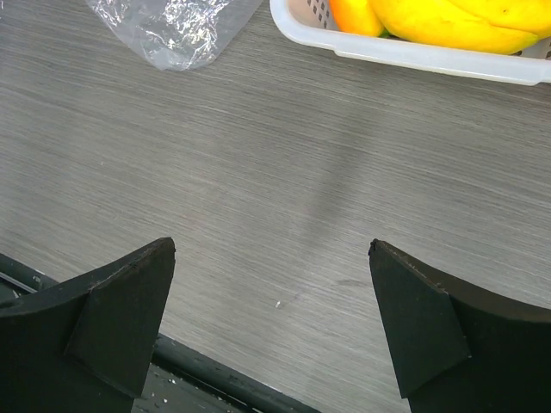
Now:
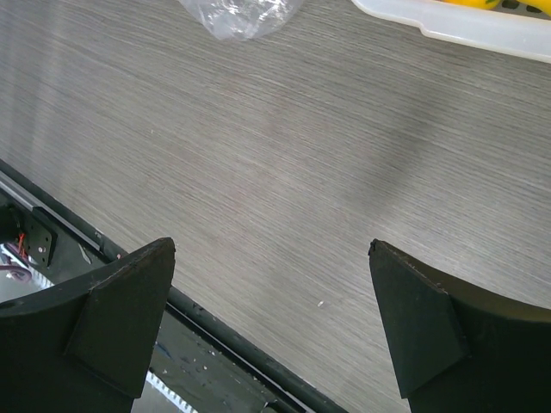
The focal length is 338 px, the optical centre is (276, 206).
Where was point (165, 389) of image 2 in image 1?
out of view
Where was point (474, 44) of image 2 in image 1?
[372, 59]
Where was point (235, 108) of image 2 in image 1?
[185, 135]
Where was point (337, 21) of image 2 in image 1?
[269, 59]
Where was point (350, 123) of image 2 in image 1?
[288, 139]
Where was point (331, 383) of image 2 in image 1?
[295, 383]
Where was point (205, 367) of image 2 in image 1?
[165, 400]
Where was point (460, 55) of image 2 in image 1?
[364, 81]
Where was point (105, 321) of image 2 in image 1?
on the gripper
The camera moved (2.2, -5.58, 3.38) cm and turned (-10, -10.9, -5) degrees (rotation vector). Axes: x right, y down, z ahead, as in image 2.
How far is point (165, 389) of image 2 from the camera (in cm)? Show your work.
Same point in image 1: out of view, so can't triangulate
Depth: about 47.6 cm
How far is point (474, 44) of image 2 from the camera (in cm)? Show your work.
Same point in image 1: (372, 59)
Lens distortion: small
With the camera's turn undone = (372, 59) rotated by (10, 10.9, 5) degrees = (479, -21)
Parallax in y = -21 - 44 = -65 px
Pixels from centre = -21 - 206 = -227 px
Depth = (focal length * move down - pixels from centre * move ahead) / parallax = (338 * (-5.58) - (-227) * 3.38) / (-65) = (-1886.04 - (-767.26)) / (-65) = -1118.78 / (-65) = 17.2 cm
